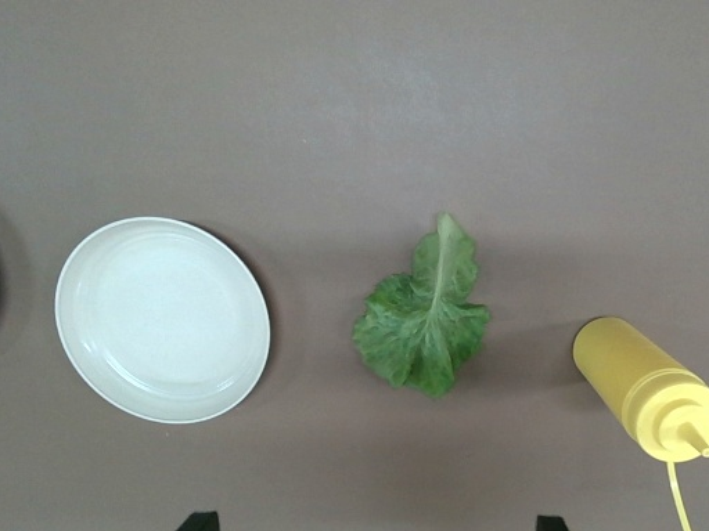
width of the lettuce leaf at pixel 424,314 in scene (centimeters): 14
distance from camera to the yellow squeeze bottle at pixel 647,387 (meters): 0.37
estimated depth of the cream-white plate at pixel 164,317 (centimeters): 51
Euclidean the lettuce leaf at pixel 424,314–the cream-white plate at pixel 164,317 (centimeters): 25
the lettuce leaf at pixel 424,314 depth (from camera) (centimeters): 50
